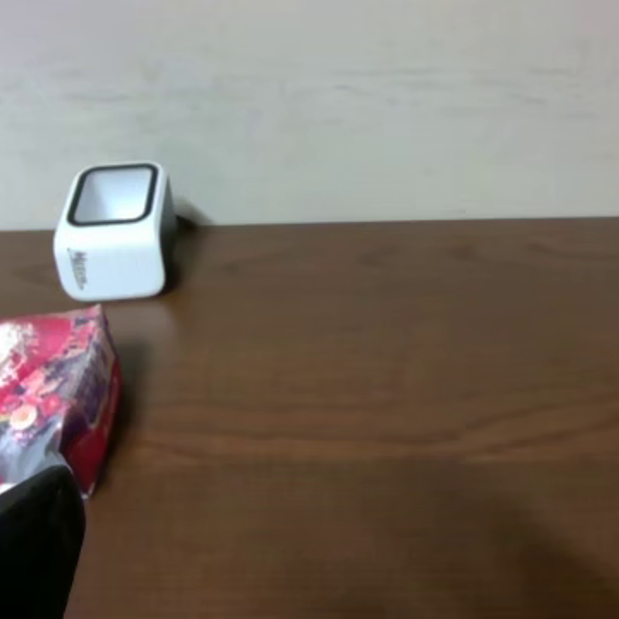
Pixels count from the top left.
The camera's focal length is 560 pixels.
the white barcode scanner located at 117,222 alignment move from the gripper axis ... left by 20 centimeters / down by 6 centimeters
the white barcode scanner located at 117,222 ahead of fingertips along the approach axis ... 38 centimeters
